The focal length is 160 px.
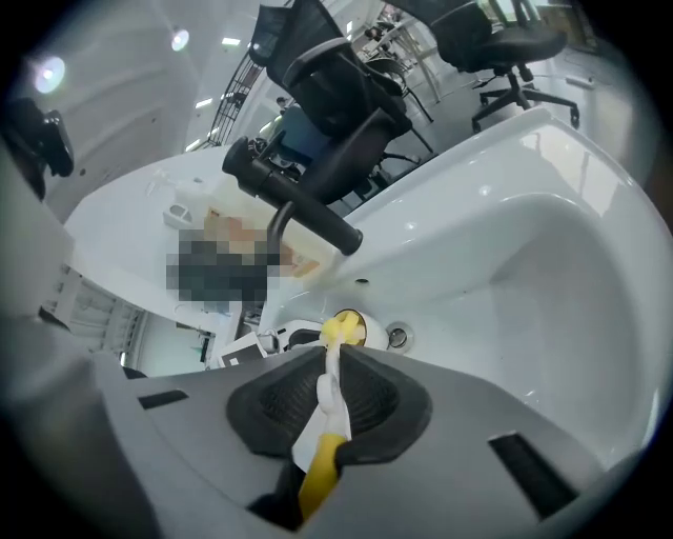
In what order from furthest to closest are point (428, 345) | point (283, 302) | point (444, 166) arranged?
point (283, 302), point (428, 345), point (444, 166)

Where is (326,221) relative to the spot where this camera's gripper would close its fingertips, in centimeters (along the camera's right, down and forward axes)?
(-0.4, -11.3, 10.4)

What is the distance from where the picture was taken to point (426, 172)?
18.6cm

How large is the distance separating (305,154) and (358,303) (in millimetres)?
846

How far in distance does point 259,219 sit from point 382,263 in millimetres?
184

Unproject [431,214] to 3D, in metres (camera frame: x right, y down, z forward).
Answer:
(0.119, -0.062, 0.171)

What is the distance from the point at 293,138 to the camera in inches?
29.36

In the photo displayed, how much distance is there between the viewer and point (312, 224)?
20.7cm

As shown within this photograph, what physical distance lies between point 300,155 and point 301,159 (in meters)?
0.024

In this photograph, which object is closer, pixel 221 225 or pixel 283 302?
pixel 221 225

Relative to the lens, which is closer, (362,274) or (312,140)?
(362,274)

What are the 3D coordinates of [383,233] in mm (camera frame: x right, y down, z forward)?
(70, -46, 218)

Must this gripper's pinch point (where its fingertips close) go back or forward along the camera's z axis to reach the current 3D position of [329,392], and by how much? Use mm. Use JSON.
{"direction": "back", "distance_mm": 31}

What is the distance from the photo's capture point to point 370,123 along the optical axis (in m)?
0.365

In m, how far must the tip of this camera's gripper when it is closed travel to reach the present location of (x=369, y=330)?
0.144

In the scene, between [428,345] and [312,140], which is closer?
[428,345]

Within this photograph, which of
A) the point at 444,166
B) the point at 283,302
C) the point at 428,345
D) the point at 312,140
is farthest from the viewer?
the point at 312,140

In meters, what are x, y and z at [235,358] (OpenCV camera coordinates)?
(-0.131, 0.123, 0.170)

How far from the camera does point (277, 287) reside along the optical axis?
441mm

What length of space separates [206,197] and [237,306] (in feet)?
2.715

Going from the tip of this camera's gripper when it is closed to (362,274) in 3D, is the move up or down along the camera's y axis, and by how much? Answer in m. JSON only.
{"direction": "up", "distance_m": 0.039}

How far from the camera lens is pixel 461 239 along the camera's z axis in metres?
0.153

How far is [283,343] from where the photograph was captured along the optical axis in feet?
0.796

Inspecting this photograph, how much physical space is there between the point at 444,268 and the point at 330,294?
0.662 ft

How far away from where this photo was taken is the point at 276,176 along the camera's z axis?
16.3cm

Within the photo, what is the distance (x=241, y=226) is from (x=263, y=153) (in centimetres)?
71.4

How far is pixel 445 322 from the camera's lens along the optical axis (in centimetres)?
21.8
